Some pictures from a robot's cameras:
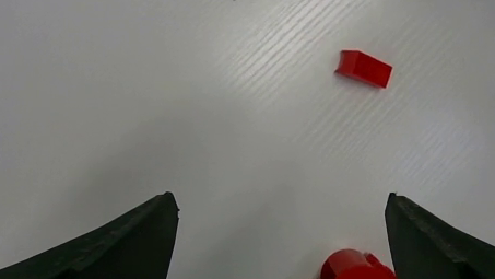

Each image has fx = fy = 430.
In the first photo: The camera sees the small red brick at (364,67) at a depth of twenty-eight centimetres.
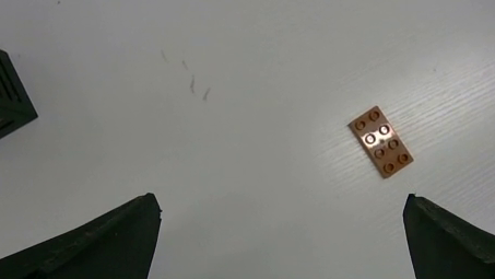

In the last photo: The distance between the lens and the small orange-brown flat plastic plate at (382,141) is forty-one centimetres.
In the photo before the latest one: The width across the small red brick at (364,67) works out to two centimetres.
